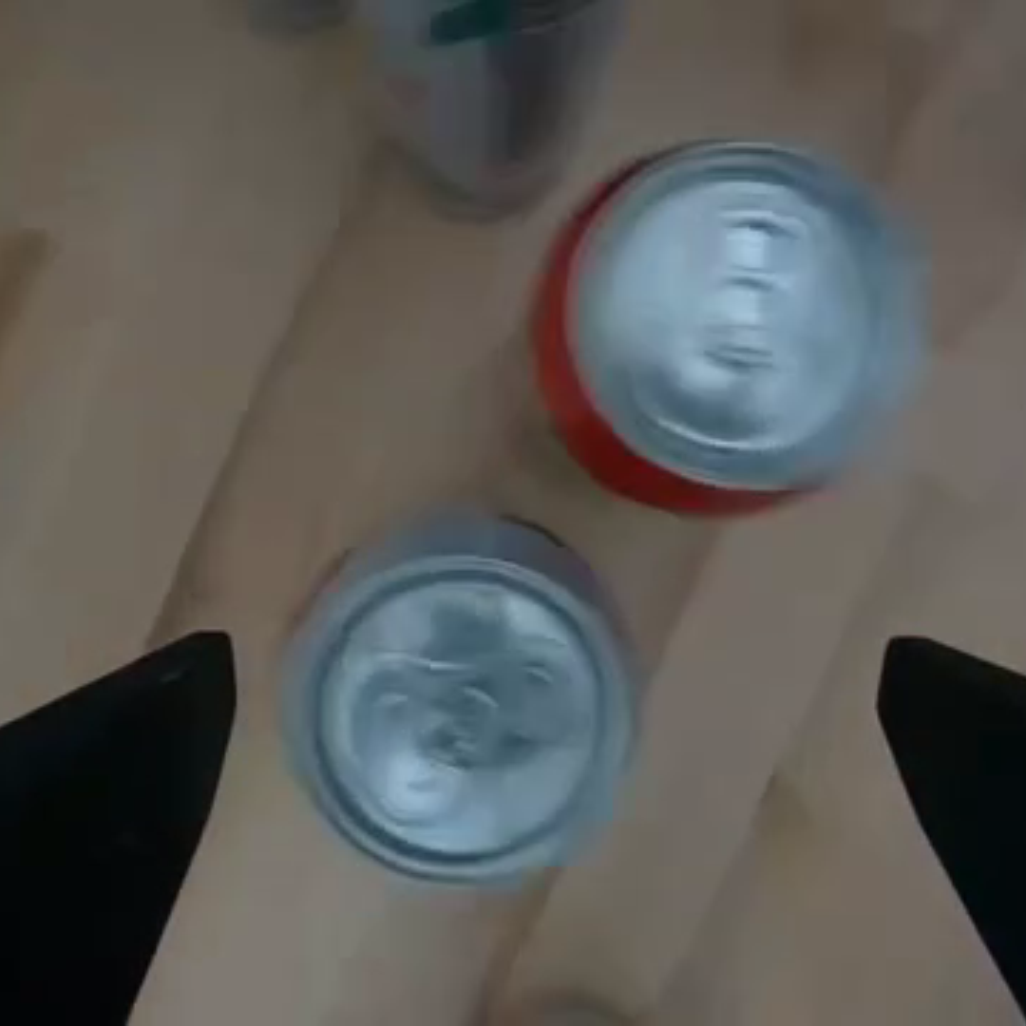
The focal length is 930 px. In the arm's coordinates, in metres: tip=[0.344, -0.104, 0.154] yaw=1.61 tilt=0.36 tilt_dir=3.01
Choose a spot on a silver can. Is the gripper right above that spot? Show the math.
Silver can: pixel (454, 711)
Going straight down, the gripper lands at: (530, 642)
Offset right in the image ≈ -0.012 m
Offset up in the image ≈ -0.011 m
Image right, in the arm's axes = (cos(yaw), sin(yaw)) = (cos(1.61), sin(1.61)) = (-0.039, 0.999)
Image up, in the arm's axes = (-sin(yaw), cos(yaw)) = (-0.999, -0.039)
Move = offset right × image right + offset up × image up = -0.012 × (-0.039, 0.999) + (-0.011) × (-0.999, -0.039) = (0.011, -0.012) m
Goal = tip + move = (0.344, -0.104) + (0.011, -0.012) = (0.355, -0.116) m
Length of the move = √(0.011² + (-0.012)²) = 0.016 m
Lined up (within 0.02 m)? 0.016 < 0.02, so yes
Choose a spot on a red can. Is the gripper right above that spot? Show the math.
Red can: pixel (733, 314)
Going straight down, the gripper lands at: (530, 642)
Offset right in the image ≈ 0.033 m
Offset up in the image ≈ 0.054 m
Image right, in the arm's axes = (cos(yaw), sin(yaw)) = (cos(1.61), sin(1.61)) = (-0.039, 0.999)
Image up, in the arm's axes = (-sin(yaw), cos(yaw)) = (-0.999, -0.039)
Move = offset right × image right + offset up × image up = 0.033 × (-0.039, 0.999) + 0.054 × (-0.999, -0.039) = (-0.055, 0.031) m
Goal = tip + move = (0.344, -0.104) + (-0.055, 0.031) = (0.289, -0.073) m
Length of the move = √((-0.055)² + 0.031²) = 0.063 m
Lined up (within 0.02 m)? 0.063 ≥ 0.02, so no
